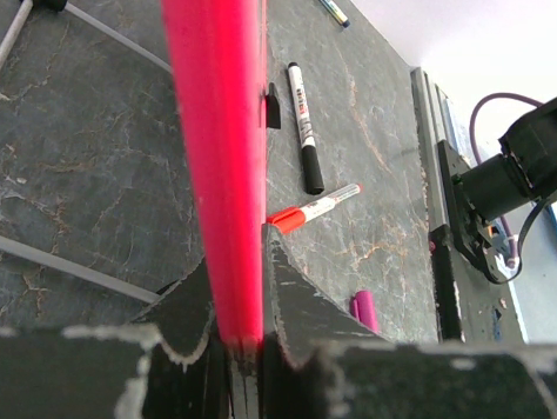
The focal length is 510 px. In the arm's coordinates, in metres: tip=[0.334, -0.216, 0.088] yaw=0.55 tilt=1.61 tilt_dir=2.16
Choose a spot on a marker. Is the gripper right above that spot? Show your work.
Marker: at (309, 154)
Spot straight below the gripper: (108, 335)
Offset right in the image ≈ 0.128 m
Offset up in the image ≈ 0.181 m
Image right, in the arm's axes = (cos(yaw), sin(yaw)) = (cos(0.55), sin(0.55)) = (0.853, 0.523)
Image up, in the arm's axes = (-sin(yaw), cos(yaw)) = (-0.523, 0.853)
Move = offset right · image right + offset up · image up = 0.128 · (0.853, 0.523) + 0.181 · (-0.523, 0.853) = (0.015, 0.221) m
Goal = tip + move = (0.334, -0.216) + (0.015, 0.221) = (0.349, 0.005) m
Length of the move = √(0.015² + 0.221²) = 0.222 m
Lined up (within 0.02 m)? 0.222 ≥ 0.02, so no
